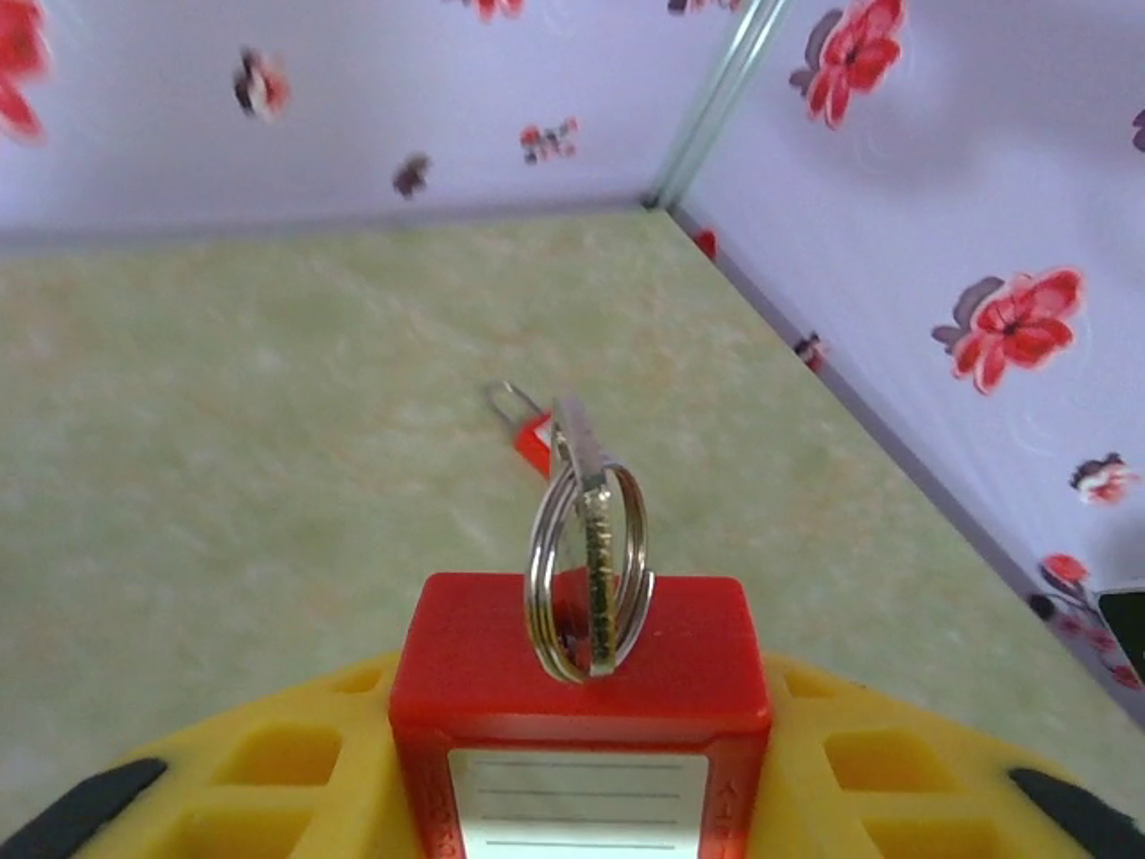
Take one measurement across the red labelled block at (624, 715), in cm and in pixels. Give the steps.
Real size ≈ 3.8 cm
Endpoints: (390, 715), (770, 715)
Apparent size = 770 − 390 = 380 px
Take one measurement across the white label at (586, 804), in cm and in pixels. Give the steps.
Real size ≈ 2.6 cm
Endpoints: (458, 804), (702, 804)
Apparent size = 702 − 458 = 244 px
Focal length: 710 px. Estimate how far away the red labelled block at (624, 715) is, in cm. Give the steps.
Depth = focal length × real size ÷ apparent size = 710 × 3.8 ÷ 380 = 7.1 cm
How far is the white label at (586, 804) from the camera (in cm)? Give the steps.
Depth = focal length × real size ÷ apparent size = 710 × 2.6 ÷ 244 = 7.6 cm
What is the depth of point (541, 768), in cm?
7.3
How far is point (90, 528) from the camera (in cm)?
34.7
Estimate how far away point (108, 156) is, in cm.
45.4
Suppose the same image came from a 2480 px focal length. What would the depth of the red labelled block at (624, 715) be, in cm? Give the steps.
Depth = focal length × real size ÷ apparent size = 2480 × 3.8 ÷ 380 = 24.8 cm
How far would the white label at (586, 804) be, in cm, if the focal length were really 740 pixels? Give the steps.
Depth = focal length × real size ÷ apparent size = 740 × 2.6 ÷ 244 = 7.9 cm
